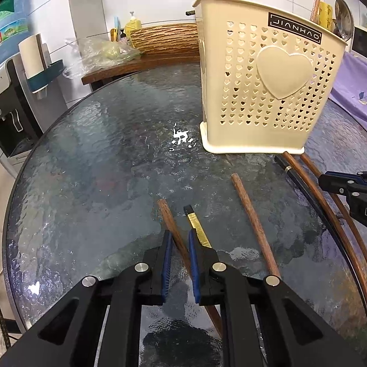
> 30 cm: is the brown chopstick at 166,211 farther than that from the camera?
nope
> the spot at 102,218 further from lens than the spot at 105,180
nope
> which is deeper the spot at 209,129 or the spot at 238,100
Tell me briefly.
It would be the spot at 209,129.
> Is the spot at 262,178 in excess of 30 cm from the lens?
nope
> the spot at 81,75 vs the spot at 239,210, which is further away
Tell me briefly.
The spot at 81,75 is further away.
